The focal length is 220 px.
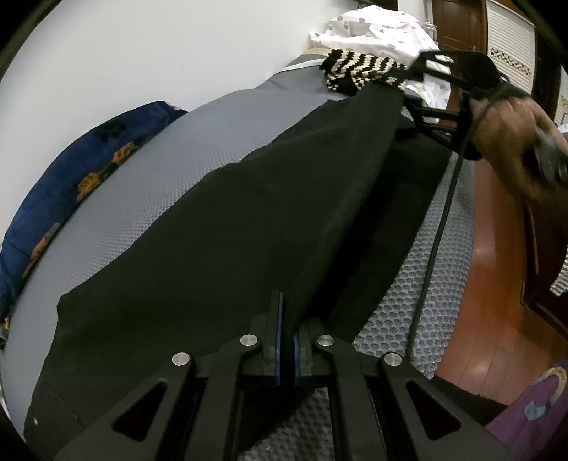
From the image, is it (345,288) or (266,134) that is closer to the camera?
(345,288)

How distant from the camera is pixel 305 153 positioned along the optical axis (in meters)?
0.195

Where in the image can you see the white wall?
(159, 53)

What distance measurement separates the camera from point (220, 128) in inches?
13.49

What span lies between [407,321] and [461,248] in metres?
0.087

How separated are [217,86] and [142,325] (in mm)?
644

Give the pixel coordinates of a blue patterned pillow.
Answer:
(71, 184)

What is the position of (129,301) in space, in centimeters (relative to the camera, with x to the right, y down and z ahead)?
(-13.7, 5.4, 15.2)

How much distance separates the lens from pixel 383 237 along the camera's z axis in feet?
0.517

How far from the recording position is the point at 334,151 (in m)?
0.186

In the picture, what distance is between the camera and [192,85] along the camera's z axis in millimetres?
452

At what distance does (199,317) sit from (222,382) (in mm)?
102

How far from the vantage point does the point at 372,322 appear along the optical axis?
126mm

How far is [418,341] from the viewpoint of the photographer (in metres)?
0.111

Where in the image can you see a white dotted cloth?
(380, 28)

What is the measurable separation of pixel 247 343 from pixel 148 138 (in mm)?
498

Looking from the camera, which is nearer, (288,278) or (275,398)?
(275,398)

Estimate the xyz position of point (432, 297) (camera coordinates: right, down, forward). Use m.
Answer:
(0.104, 0.040, 0.126)

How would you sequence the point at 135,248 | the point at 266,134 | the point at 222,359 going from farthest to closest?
the point at 266,134, the point at 135,248, the point at 222,359

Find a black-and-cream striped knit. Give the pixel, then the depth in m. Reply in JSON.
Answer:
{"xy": [359, 71], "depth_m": 0.465}

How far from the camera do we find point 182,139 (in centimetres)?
34.7

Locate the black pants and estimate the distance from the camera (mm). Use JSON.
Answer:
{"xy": [248, 227], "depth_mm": 175}
